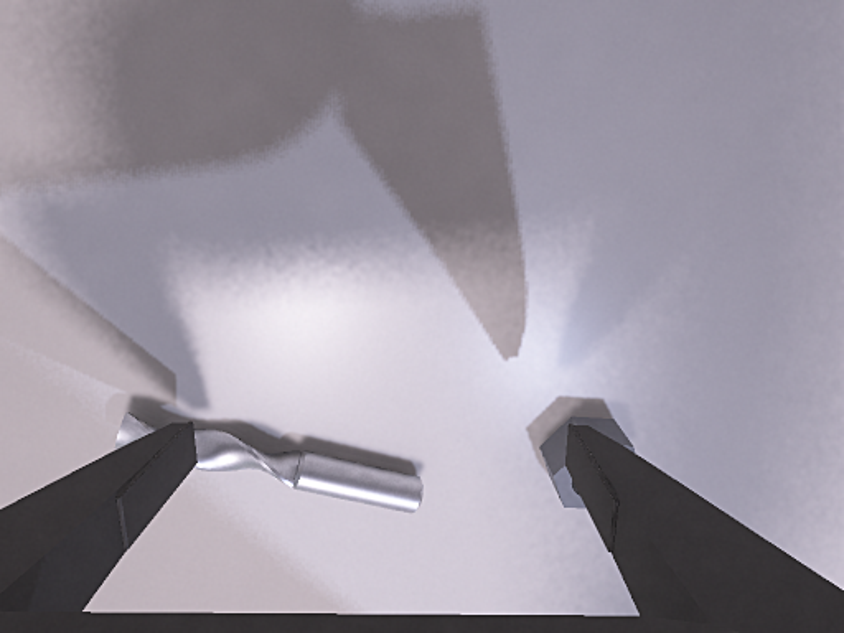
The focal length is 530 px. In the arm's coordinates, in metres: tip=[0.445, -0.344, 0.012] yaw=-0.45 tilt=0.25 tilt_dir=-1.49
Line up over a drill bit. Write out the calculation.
Drill bit: at (297, 468)
Going straight down, the gripper lands at: (377, 400)
Gap right in the picture ≈ -0.024 m
Gap up in the picture ≈ -0.017 m
Picture right, in the arm's axes = (cos(yaw), sin(yaw)) = (cos(-0.45), sin(-0.45)) = (0.900, -0.435)
Picture up, in the arm's axes = (-sin(yaw), cos(yaw)) = (0.435, 0.900)
Move = gap right × picture right + gap up × picture up = -0.024 × (0.900, -0.435) + (-0.017) × (0.435, 0.900) = (-0.029, -0.005) m
Goal = tip + move = (0.445, -0.344) + (-0.029, -0.005) = (0.416, -0.349) m
Length of the move = √((-0.029)² + (-0.005)²) = 0.029 m
Lined up already (within 0.02 m)? 0.029 ≥ 0.02, so no
